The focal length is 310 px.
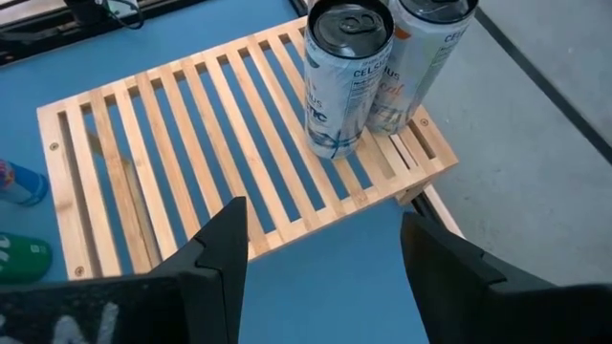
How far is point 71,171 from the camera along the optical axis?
1.035 feet

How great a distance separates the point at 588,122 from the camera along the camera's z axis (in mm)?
1485

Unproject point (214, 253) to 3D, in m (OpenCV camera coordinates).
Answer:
(-0.022, 0.019, 0.073)

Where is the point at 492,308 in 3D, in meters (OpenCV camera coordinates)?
(0.036, 0.027, 0.061)

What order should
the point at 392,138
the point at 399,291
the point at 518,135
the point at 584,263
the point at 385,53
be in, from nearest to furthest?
the point at 385,53 → the point at 392,138 → the point at 399,291 → the point at 584,263 → the point at 518,135

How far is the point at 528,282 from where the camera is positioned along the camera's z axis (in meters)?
0.06

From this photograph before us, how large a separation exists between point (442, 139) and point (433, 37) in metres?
0.16

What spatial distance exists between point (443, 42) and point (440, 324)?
7.31 inches

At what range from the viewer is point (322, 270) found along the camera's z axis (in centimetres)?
44.6

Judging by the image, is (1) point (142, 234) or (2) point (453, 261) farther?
(1) point (142, 234)

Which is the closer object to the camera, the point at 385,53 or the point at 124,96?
the point at 385,53

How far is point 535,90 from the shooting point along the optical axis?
5.093 ft

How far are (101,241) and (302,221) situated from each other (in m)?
0.19

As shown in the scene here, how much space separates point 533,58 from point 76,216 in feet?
6.71

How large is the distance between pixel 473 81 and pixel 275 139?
1574mm

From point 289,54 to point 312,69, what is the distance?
0.688 ft

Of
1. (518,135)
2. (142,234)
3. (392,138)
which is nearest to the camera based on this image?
(142,234)

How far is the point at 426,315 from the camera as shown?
9.0 centimetres

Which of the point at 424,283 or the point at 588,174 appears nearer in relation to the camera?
the point at 424,283

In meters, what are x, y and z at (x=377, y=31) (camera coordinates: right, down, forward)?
(0.042, -0.088, 0.190)

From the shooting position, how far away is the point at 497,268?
2.70 inches

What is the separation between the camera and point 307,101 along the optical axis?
251 mm

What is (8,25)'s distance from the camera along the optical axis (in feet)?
1.88
